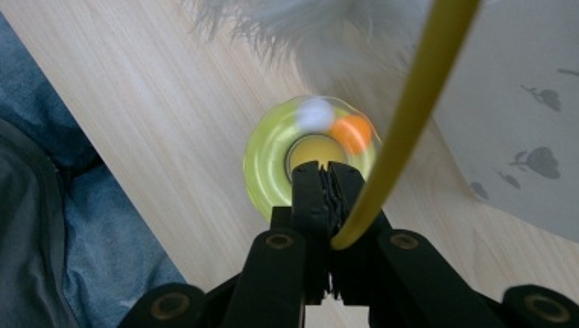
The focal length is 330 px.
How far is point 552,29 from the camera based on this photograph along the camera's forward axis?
129 mm

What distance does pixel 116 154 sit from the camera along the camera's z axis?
0.30 meters

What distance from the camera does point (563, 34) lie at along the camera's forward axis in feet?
0.41

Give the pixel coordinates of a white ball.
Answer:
[315,114]

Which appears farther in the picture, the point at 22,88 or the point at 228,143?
the point at 22,88

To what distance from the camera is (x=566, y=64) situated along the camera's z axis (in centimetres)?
13.2

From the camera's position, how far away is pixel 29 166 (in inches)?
12.77

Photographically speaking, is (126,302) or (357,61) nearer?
(357,61)

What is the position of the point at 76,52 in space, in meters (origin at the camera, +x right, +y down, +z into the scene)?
(-0.185, -0.097, 0.290)

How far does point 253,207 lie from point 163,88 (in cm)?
13.2

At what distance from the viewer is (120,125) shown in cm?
29.7

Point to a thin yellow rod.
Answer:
(421, 93)

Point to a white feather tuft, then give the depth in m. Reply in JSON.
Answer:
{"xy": [300, 17], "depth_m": 0.282}

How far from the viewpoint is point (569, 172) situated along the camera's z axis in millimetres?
162

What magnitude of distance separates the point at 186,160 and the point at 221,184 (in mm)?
38

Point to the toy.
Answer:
(271, 169)

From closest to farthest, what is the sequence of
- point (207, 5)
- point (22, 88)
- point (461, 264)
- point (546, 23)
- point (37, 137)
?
point (546, 23), point (207, 5), point (461, 264), point (22, 88), point (37, 137)

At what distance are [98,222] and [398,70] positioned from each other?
335mm

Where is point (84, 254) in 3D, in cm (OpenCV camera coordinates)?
(-21.2, 9.3, 34.0)

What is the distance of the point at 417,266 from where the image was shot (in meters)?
0.06
